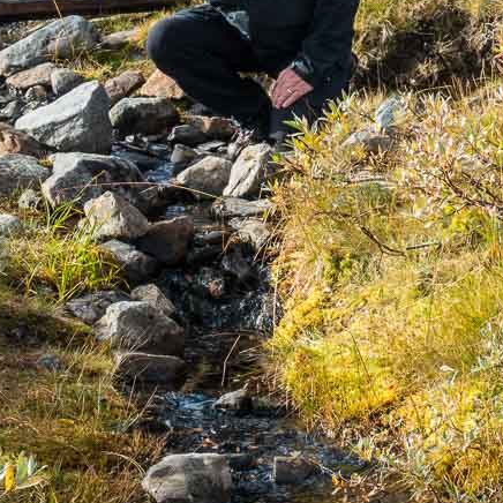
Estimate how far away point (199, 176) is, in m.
6.828
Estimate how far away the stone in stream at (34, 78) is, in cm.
832.8
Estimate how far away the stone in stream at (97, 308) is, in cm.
559.8
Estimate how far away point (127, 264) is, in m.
5.961
